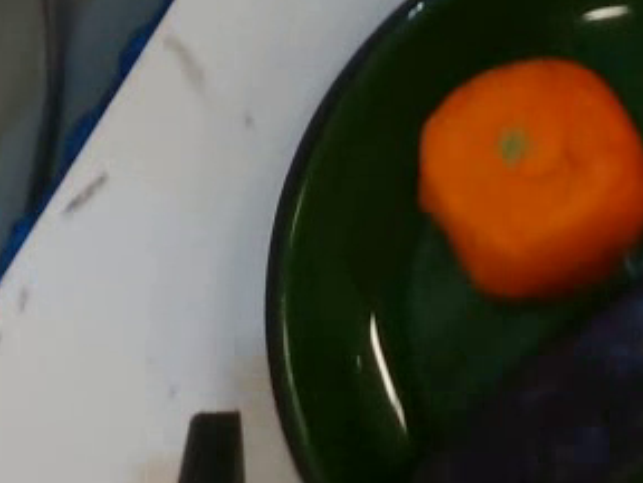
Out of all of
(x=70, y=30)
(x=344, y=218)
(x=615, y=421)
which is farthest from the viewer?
(x=70, y=30)

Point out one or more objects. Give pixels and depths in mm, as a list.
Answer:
- carrot chunk (536, 173): 351 mm

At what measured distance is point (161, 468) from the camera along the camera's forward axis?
1.334 ft

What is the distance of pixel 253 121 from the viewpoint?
1.396ft

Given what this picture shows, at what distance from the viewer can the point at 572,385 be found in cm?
34.6

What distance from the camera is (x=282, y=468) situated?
397 mm

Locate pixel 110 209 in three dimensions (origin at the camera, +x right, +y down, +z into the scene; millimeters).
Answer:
(-67, -10, 430)

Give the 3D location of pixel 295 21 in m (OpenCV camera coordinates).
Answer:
(-0.008, -0.071, 0.430)

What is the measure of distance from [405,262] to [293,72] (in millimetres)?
73

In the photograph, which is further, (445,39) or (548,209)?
(445,39)

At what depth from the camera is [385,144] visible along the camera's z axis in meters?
0.403

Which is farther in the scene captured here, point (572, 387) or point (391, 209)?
point (391, 209)

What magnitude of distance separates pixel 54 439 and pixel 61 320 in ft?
0.121

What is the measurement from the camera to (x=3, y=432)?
42.2cm

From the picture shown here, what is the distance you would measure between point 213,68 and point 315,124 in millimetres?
50

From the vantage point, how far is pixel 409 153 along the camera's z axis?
405 mm

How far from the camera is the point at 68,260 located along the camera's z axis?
16.91 inches

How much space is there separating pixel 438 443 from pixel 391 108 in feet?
0.344
